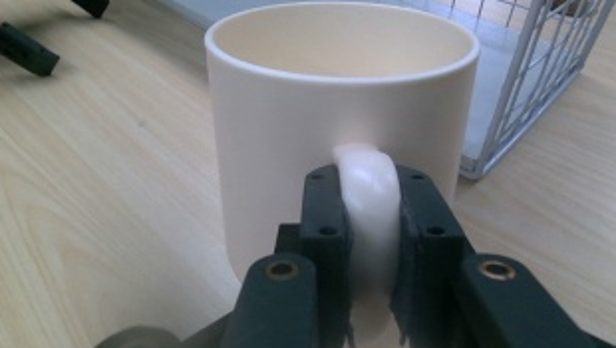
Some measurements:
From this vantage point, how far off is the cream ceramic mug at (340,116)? about 4.0 in
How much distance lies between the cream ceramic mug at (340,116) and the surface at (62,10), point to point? about 16.3 in
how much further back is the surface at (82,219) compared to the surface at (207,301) about 1.4 in
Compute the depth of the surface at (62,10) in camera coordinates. about 16.2 in
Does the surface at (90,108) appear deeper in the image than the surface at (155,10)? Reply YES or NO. NO
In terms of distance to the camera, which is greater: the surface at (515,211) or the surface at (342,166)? the surface at (515,211)
